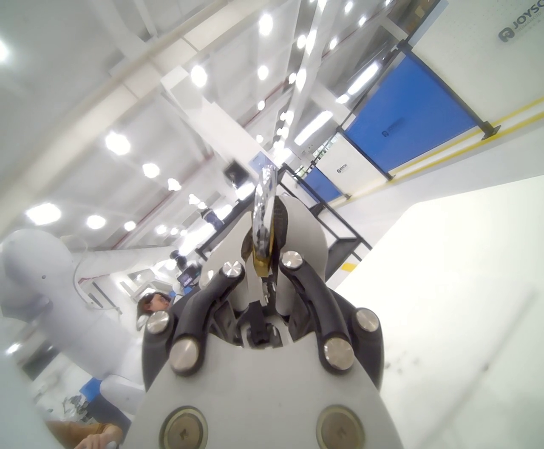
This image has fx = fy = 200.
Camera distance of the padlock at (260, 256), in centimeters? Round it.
10
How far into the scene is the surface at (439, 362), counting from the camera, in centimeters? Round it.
25
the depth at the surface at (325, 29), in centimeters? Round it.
390
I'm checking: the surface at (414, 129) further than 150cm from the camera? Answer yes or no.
yes
